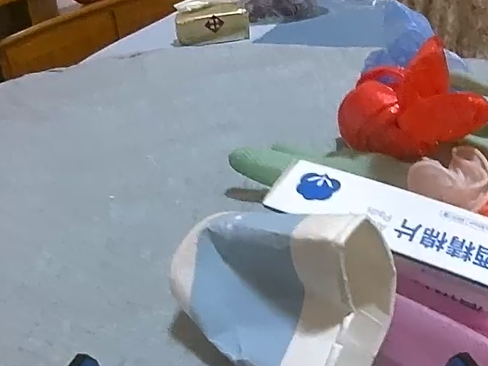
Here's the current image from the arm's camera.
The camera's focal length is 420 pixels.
### If you stood opposite the camera facing the lens, which side is the red bag located at (x=406, y=107) on, left or right?
Left

### Mirror this picture across its horizontal midline: is the red bag located at (x=406, y=107) now left or right of centre?
Right

